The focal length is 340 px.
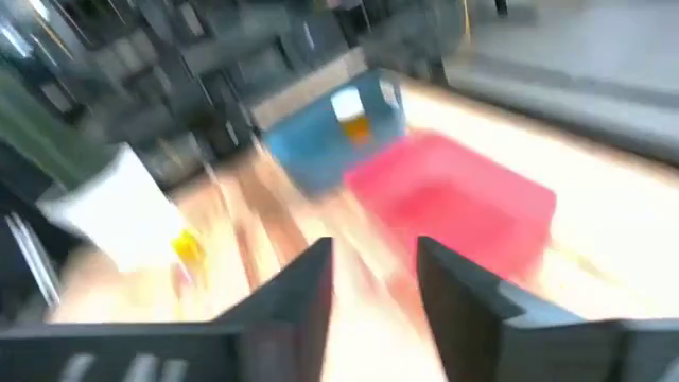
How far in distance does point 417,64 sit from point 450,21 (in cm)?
310.1

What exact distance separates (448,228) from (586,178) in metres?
0.146

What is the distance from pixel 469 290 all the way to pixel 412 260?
0.290m

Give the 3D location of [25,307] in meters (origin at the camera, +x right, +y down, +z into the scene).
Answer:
(-0.544, 0.195, 0.576)

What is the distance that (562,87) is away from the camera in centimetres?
187.4

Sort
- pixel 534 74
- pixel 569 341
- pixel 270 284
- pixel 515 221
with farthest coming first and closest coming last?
pixel 534 74 > pixel 515 221 > pixel 270 284 > pixel 569 341

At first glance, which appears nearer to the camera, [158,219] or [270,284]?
[270,284]

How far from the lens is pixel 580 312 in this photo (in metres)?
0.255

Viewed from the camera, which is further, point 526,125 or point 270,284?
point 526,125

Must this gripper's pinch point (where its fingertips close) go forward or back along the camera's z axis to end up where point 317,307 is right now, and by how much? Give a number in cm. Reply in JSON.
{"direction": "back", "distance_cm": 3.3}

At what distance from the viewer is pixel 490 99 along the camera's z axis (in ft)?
1.655

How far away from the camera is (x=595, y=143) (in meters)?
0.376

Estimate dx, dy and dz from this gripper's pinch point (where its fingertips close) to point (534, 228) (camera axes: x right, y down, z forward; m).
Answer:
(0.143, 0.012, 0.173)

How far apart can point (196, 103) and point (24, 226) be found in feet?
1.199

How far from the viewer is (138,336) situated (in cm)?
3.5

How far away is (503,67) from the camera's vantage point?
2300 mm

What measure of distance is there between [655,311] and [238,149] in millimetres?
660

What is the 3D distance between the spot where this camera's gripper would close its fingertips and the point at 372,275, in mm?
257

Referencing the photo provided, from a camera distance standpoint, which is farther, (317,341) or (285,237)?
(285,237)

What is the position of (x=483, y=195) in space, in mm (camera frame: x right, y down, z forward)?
(147, 5, 374)

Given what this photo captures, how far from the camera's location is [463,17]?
3.242 metres

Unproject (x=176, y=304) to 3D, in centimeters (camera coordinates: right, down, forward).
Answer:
(-22.0, 14.5, 43.9)

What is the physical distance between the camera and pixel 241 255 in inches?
18.24

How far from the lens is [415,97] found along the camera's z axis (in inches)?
24.26

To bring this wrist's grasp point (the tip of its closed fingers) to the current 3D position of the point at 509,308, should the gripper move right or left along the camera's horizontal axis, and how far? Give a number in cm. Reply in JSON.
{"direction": "right", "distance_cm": 1.9}

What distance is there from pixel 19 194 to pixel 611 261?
2.751ft

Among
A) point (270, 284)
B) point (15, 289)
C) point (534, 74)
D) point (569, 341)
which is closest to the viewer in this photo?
point (569, 341)
